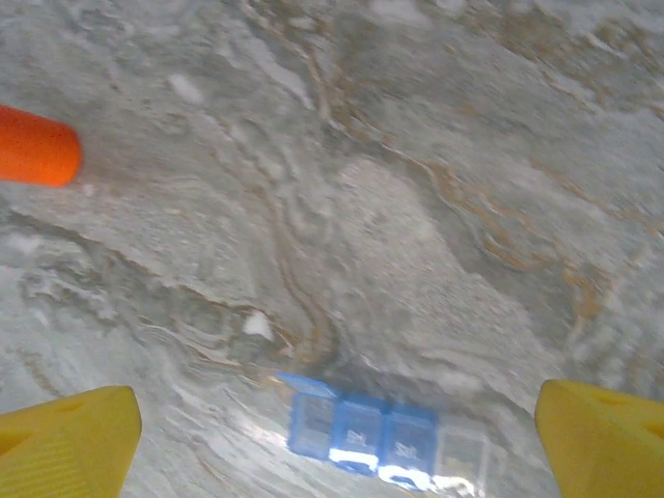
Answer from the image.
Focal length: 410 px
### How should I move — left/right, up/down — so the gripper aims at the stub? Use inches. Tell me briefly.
Slide 8.4 inches left and 0.6 inches up.

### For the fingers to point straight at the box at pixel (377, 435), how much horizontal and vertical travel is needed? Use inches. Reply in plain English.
Needs 0.9 inches right and 4.8 inches down to point at the box.

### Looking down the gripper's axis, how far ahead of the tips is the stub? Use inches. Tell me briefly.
Something like 8.8 inches.

